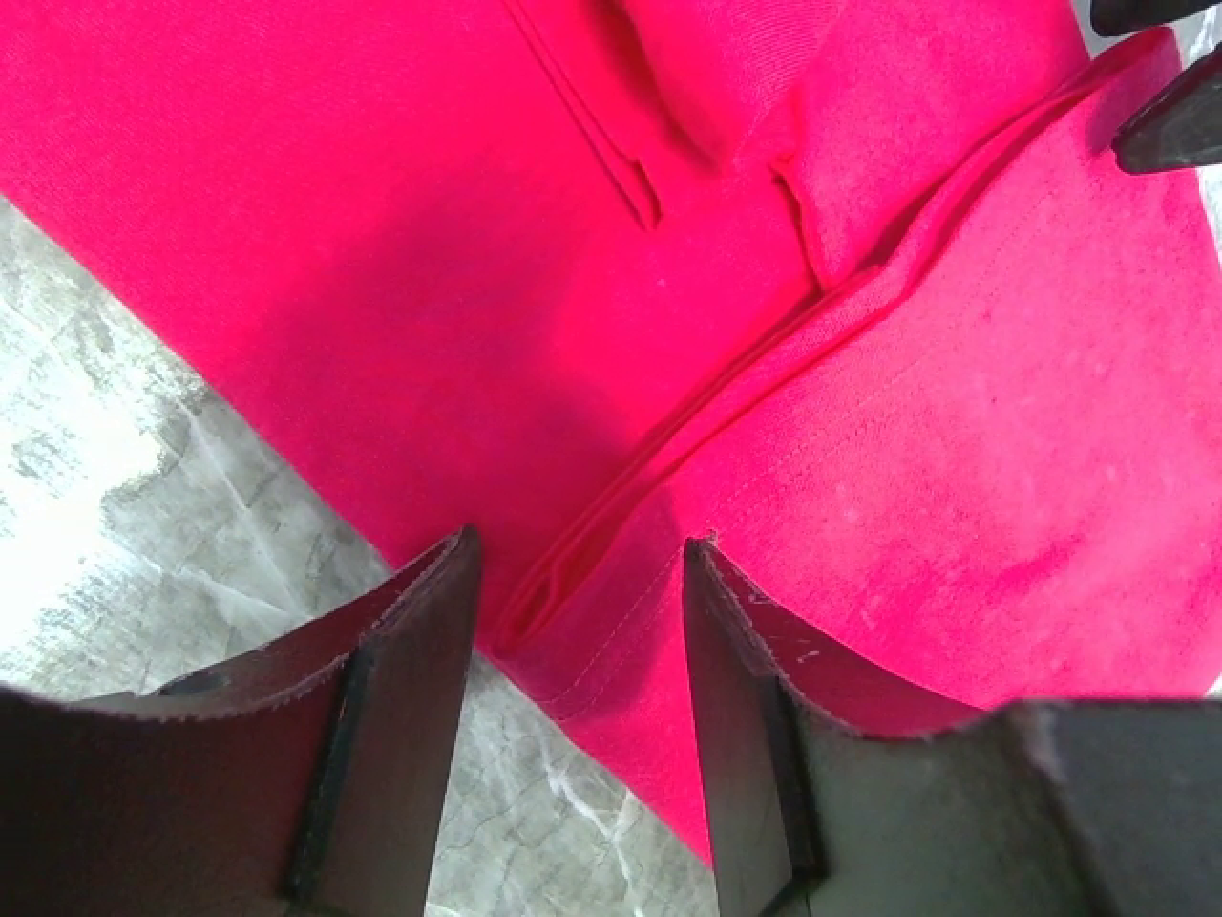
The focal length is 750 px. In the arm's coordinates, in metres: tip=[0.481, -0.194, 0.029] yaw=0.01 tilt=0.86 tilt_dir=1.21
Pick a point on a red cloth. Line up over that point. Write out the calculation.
Red cloth: at (600, 281)
Spot straight below the gripper: (572, 548)
Error right in the picture ~ 0.006 m
Error up in the picture ~ 0.054 m
Picture right, in the arm's axes = (cos(yaw), sin(yaw)) = (cos(0.01), sin(0.01)) = (1.000, 0.010)
Picture up, in the arm's axes = (-sin(yaw), cos(yaw)) = (-0.010, 1.000)
Move = error right * picture right + error up * picture up = 0.006 * (1.000, 0.010) + 0.054 * (-0.010, 1.000) = (0.005, 0.054) m
Goal = tip + move = (0.481, -0.194) + (0.005, 0.054) = (0.486, -0.140) m
Distance to move = sqrt(0.005**2 + 0.054**2) = 0.054 m
Lined up before the move (within 0.02 m)? 0.054 >= 0.02, so no
